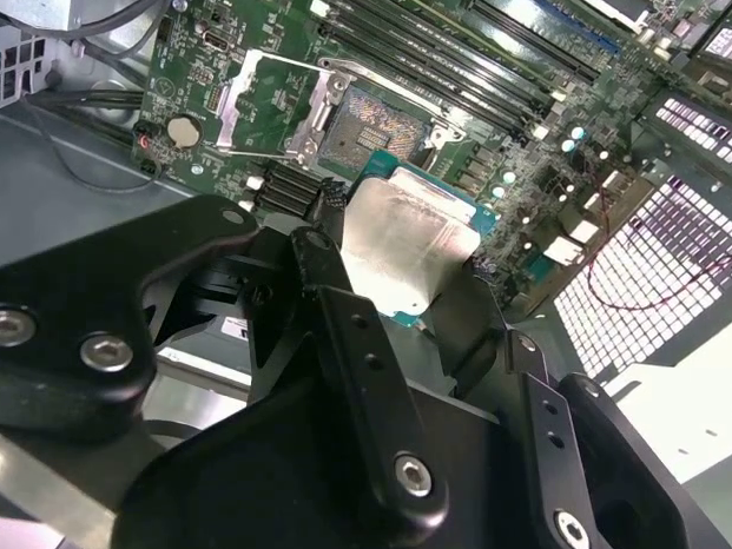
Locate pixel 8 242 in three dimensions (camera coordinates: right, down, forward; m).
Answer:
(-0.173, -0.016, 0.225)

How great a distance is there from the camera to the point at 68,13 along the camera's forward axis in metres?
0.196

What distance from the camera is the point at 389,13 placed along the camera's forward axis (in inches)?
10.27

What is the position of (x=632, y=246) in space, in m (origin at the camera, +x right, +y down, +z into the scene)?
(0.163, -0.017, 0.284)

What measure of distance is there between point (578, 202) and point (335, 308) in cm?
28.3

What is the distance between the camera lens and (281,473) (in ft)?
0.206

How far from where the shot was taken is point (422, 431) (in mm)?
70

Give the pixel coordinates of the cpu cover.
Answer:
(265, 99)

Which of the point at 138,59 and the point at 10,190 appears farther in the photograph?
the point at 138,59

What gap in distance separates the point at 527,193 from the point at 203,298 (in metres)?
0.276

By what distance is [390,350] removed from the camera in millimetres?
83

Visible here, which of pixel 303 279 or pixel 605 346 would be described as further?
pixel 605 346

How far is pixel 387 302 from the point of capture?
0.153 m

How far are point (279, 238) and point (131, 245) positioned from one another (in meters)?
0.038

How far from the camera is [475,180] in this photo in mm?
320

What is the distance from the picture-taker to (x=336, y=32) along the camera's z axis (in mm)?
268

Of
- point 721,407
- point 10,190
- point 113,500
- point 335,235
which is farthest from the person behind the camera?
point 721,407

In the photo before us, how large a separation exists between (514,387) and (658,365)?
0.595 ft
